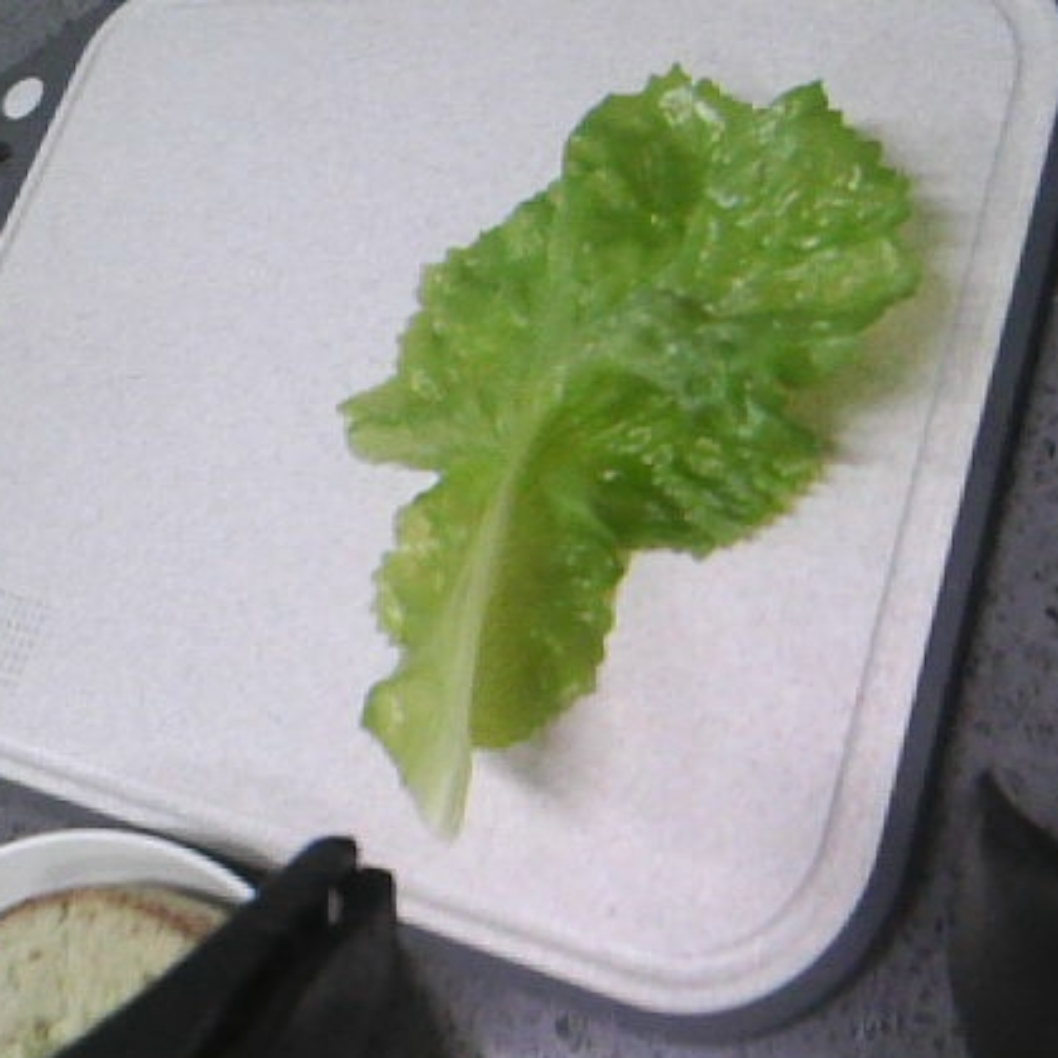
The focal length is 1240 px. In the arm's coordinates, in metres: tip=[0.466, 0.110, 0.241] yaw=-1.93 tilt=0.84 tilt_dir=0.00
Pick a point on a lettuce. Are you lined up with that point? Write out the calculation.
Lettuce: pixel (614, 380)
Going straight down, the gripper lands at: (925, 1009)
Offset right in the image ~ -0.043 m
Offset up in the image ~ 0.121 m
Image right, in the arm's axes = (cos(yaw), sin(yaw)) = (cos(-1.93), sin(-1.93)) = (-0.352, -0.936)
Image up, in the arm's axes = (-sin(yaw), cos(yaw)) = (0.936, -0.352)
Move = offset right * image right + offset up * image up = -0.043 * (-0.352, -0.936) + 0.121 * (0.936, -0.352) = (0.128, -0.002) m
New position = tip + move = (0.466, 0.110) + (0.128, -0.002) = (0.594, 0.108) m
Distance to move = sqrt(0.128**2 + (-0.002)**2) = 0.128 m
Lined up (within 0.02 m)? 0.128 >= 0.02, so no
